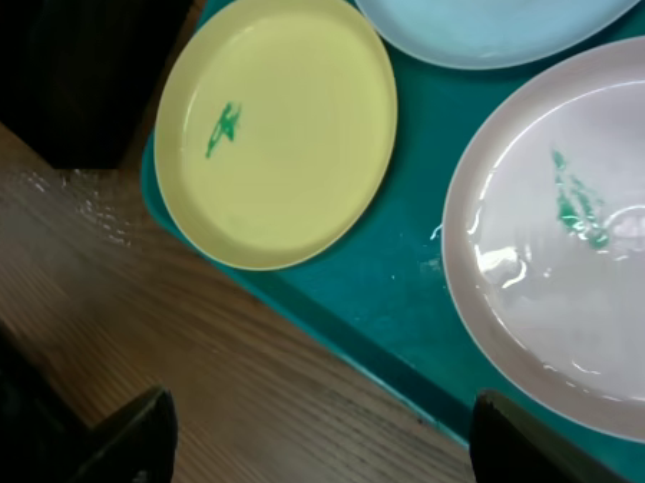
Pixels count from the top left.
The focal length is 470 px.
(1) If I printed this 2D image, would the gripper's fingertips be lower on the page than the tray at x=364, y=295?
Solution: Yep.
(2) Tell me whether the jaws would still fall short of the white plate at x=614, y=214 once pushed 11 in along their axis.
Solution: Nope
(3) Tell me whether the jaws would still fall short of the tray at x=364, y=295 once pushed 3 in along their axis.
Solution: Yep
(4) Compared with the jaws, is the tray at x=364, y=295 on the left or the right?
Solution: It's right for the tray at x=364, y=295.
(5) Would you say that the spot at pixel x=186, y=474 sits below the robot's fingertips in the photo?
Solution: Yep.
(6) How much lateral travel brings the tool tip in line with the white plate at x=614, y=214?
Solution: Just about 14.5 cm right.
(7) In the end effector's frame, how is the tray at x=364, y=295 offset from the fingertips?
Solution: Move the gripper 2.6 cm right, 8.1 cm down and 18.0 cm forward.
